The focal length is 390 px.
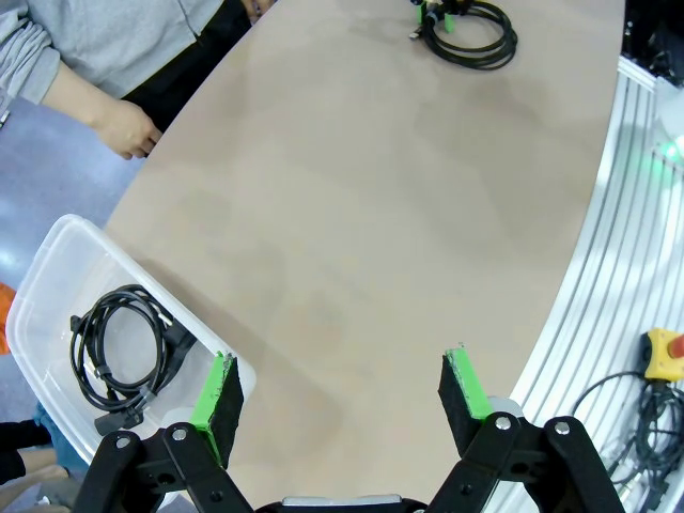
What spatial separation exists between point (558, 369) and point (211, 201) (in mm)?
574

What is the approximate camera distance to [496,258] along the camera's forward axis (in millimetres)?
436

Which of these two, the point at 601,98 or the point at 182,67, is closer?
the point at 601,98

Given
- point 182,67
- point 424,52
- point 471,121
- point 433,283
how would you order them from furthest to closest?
point 182,67
point 424,52
point 471,121
point 433,283

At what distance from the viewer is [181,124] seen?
54.5cm

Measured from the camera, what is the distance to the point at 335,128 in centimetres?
50.4

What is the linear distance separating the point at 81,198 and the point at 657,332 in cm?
222.1

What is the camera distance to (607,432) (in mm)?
484

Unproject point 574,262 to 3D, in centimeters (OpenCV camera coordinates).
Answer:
(38.4, -0.1, 55.8)

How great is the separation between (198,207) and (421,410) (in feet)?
1.269

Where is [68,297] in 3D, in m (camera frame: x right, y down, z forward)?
(-0.396, 0.050, 0.464)

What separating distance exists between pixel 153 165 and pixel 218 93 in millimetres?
152

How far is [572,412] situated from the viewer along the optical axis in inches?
19.83

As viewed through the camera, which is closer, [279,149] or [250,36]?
[279,149]

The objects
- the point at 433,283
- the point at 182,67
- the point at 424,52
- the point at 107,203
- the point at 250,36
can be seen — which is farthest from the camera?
the point at 107,203

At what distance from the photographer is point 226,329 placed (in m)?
0.456

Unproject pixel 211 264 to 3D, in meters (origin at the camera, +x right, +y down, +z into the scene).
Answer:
(-0.168, 0.002, 0.480)

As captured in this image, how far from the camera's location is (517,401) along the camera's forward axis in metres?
0.519

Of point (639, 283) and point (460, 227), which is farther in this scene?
point (639, 283)

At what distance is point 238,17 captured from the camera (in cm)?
66.2

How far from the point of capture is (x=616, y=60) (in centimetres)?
48.2

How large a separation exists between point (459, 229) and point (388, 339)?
156 millimetres

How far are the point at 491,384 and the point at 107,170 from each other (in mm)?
1932
